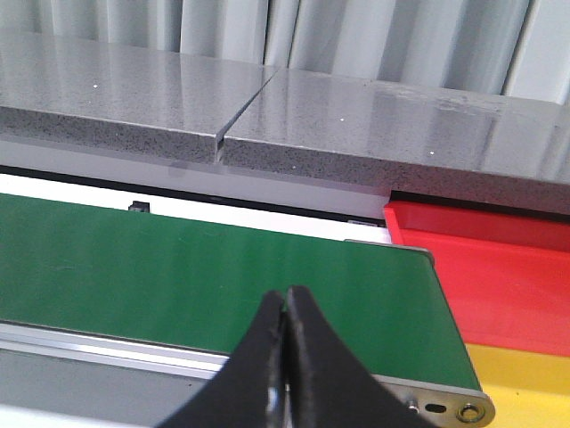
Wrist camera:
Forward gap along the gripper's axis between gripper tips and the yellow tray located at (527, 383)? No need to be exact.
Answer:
approx. 18 centimetres
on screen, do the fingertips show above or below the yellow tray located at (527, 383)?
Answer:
above
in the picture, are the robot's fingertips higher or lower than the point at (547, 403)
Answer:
higher
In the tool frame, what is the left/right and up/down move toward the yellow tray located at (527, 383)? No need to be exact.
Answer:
right: 19 centimetres, down: 18 centimetres
